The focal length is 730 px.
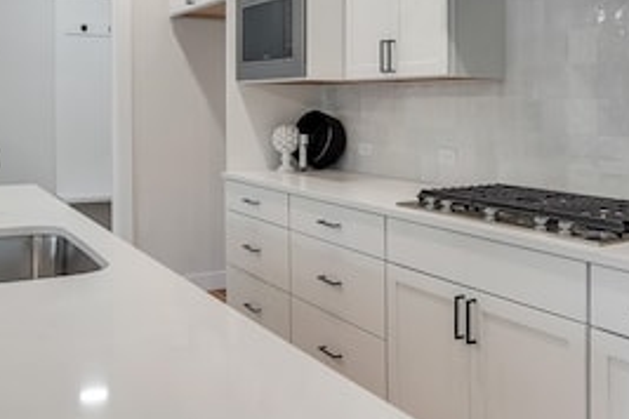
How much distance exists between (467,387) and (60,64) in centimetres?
472

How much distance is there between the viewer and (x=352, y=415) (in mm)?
839

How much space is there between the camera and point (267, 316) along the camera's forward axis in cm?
348

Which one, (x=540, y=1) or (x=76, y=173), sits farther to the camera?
(x=76, y=173)

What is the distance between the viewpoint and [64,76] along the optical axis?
5911 millimetres

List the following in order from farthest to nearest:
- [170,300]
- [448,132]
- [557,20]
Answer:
[448,132]
[557,20]
[170,300]

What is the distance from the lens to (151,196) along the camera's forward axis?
472 cm

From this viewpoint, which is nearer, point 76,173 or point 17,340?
point 17,340

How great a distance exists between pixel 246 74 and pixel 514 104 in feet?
4.86

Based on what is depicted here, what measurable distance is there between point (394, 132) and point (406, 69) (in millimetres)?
695

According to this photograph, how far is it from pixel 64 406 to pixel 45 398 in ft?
0.12

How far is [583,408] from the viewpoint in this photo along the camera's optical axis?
6.16 ft

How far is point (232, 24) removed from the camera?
3.80m

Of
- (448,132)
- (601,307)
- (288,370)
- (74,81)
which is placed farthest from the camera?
(74,81)

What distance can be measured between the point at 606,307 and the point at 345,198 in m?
1.19

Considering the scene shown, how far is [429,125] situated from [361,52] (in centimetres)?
47

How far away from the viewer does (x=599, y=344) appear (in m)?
1.80

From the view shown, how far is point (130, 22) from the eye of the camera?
4.50m

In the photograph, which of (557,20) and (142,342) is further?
(557,20)

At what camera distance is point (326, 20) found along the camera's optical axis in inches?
126

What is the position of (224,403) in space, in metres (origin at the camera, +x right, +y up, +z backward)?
(-0.10, -0.22, -0.88)

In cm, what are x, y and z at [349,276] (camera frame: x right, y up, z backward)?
(14, -24, -278)

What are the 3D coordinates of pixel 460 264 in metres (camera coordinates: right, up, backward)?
(0.45, -0.16, -2.22)
